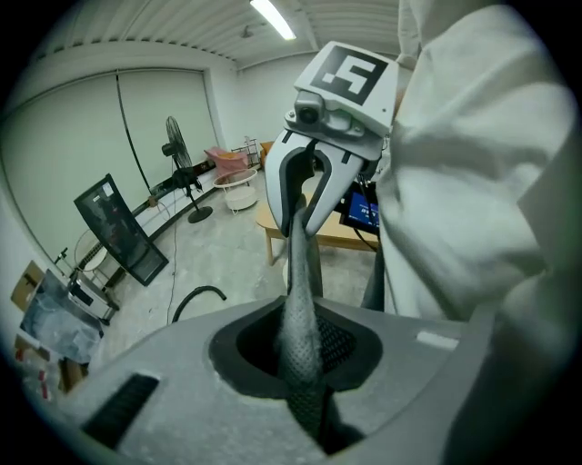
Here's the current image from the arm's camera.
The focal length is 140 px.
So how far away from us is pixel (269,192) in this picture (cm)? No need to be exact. About 15 centimetres
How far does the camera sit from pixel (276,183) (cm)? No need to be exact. About 14 centimetres
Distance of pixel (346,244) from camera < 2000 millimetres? Yep
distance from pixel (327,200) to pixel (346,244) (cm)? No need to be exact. About 66 centimetres
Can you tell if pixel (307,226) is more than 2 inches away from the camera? Yep
